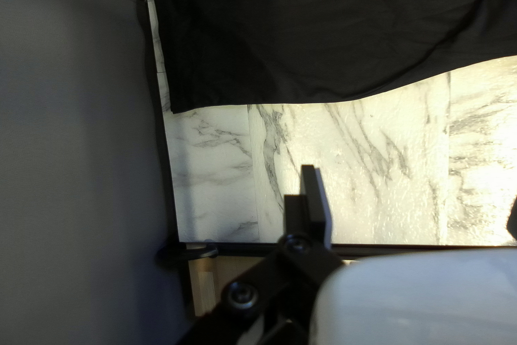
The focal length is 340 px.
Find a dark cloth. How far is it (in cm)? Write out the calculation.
Pixel: (271, 50)
Endpoints: (164, 56), (505, 56)
Size in pixels = 505 - 164 = 341 px
Actual size ≈ 51.3 cm
Distance from the camera = focal length · actual size / size in pixels = 340 · 51.3 / 341 = 51.1 cm
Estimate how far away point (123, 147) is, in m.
0.548
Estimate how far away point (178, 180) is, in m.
0.626
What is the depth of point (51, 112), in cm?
42.5
